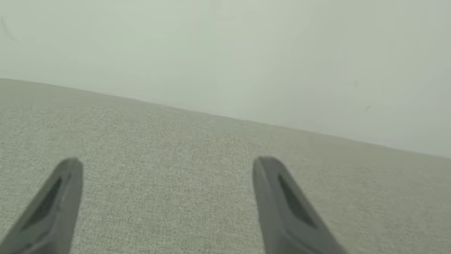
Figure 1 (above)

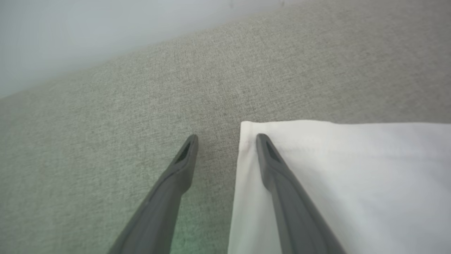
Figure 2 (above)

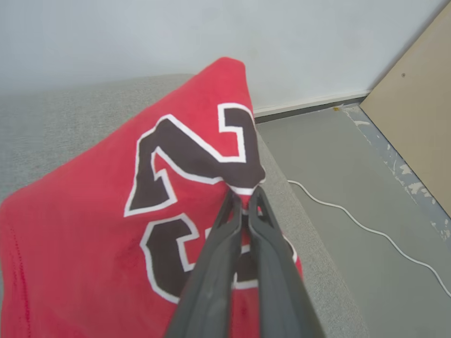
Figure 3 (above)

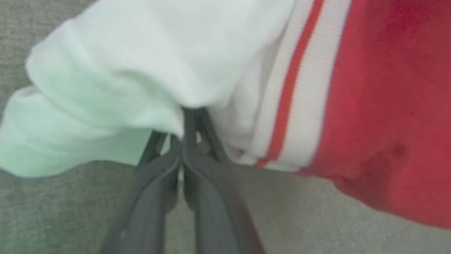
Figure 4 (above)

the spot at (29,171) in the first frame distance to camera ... 32.1 centimeters.
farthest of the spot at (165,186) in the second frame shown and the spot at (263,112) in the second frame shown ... The spot at (263,112) in the second frame shown.
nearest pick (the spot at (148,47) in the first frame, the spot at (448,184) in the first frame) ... The spot at (448,184) in the first frame.
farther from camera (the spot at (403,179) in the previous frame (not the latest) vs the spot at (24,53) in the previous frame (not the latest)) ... The spot at (403,179) in the previous frame (not the latest).
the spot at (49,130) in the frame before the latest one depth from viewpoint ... 28.7 centimeters.
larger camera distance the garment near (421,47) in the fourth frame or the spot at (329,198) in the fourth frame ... The spot at (329,198) in the fourth frame.
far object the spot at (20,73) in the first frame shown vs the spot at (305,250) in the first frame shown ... The spot at (20,73) in the first frame shown.
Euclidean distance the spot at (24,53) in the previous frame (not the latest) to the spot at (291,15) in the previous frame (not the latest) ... 49.6 centimeters.
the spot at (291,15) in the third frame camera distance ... 50.9 centimeters.
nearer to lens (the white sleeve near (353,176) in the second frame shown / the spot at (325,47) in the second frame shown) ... The white sleeve near (353,176) in the second frame shown.
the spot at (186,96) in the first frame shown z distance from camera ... 69.7 centimeters.
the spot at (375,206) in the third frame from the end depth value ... 8.1 centimeters.
